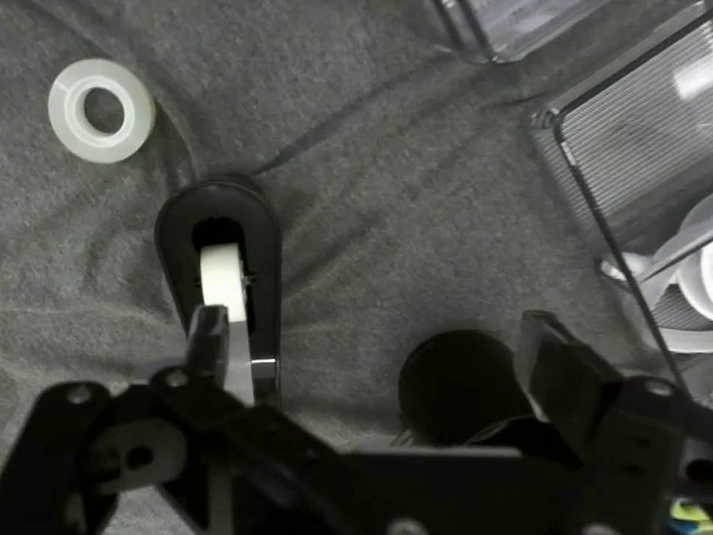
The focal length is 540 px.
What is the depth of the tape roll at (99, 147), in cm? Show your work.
Actual size ≈ 5.3 cm
Edges: (69, 149), (130, 72)
Size in the image = √((130 − 69)² + (149 − 72)²) = 98 px
Distance = focal length × actual size ÷ size in the image = 540 × 5.3 ÷ 98 = 29.2 cm
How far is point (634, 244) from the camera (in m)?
0.338
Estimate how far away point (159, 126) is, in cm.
30.7
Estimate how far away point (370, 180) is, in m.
0.323
